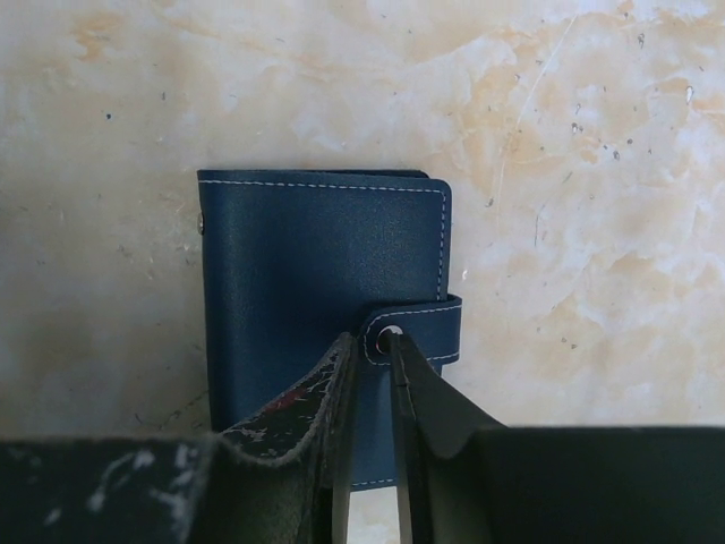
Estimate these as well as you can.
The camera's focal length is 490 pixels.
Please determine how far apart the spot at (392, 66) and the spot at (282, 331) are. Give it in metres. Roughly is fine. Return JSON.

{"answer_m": 0.09}

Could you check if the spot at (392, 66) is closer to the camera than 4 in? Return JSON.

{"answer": false}

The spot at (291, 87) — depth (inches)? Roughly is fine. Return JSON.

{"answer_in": 6}

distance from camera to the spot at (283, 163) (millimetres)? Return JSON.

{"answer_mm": 159}

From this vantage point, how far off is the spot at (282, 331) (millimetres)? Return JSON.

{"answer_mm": 153}

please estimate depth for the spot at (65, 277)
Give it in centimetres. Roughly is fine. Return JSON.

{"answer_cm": 15}

